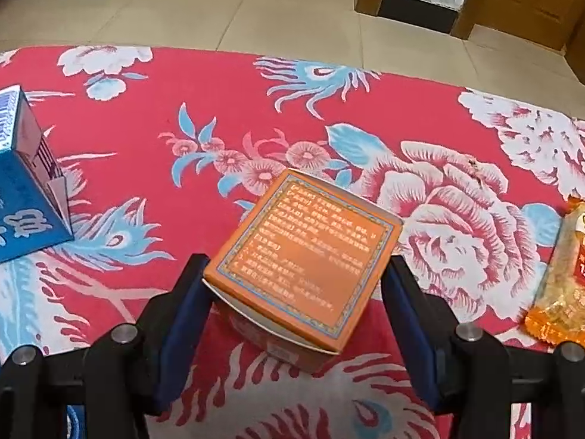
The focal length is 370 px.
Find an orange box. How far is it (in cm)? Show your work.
Location: (299, 269)
Opposite edges: (234, 233), (366, 302)
Apparent size = √((366 - 234)² + (302 - 233)²) = 149 px
Real size ≈ 4.2 cm
Distance from the camera = focal length × real size / apparent size = 370 × 4.2 / 149 = 10.4 cm
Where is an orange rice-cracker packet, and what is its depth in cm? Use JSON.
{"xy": [568, 310], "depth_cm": 13.2}
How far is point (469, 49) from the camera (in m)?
1.446
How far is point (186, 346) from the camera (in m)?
0.085
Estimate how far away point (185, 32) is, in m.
1.217
